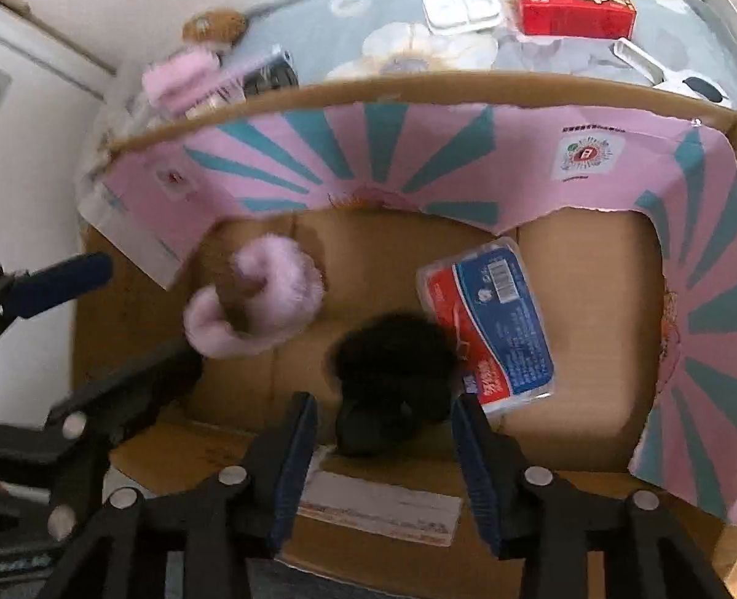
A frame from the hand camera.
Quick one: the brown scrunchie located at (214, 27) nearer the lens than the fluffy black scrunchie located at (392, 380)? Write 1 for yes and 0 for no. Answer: 0
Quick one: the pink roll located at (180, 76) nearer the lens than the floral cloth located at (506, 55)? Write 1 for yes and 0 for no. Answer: 0
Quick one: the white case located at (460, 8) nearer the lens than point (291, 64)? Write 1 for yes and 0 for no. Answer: 1
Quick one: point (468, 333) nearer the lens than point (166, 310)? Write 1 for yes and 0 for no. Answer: 1
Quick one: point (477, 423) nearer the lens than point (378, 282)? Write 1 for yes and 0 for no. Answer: 1
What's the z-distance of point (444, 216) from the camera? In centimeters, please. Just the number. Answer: 19.0
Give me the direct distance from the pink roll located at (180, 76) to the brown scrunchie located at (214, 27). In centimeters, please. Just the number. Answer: 6.5
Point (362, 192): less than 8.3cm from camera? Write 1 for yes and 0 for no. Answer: 0
